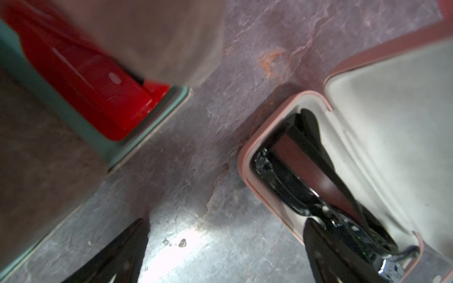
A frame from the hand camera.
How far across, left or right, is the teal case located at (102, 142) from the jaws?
Around 0.064 meters to the left.
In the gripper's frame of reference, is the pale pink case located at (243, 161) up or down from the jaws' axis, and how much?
Move the gripper 0.036 meters up.
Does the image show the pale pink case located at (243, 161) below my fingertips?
No.
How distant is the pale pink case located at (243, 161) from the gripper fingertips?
0.040 meters, roughly.
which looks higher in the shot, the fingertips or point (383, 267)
The fingertips are higher in the shot.
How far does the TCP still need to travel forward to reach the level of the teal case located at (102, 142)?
0.011 meters from the fingertips.
